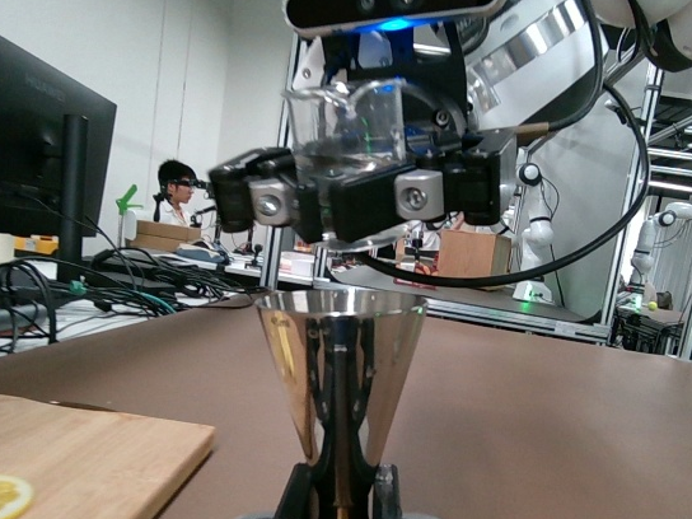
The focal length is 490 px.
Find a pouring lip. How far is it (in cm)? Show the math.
Location: (347, 302)
Edges: (255, 303), (426, 303)
Size in the image = 426 - 255 = 171 px
Real size ≈ 4.5 cm
Depth = focal length * real size / size in the image = 490 * 4.5 / 171 = 12.9 cm
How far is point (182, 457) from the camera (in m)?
0.340
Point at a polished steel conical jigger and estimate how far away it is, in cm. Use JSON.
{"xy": [341, 345], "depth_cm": 11.1}
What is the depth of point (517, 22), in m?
0.263
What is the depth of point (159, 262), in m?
1.179
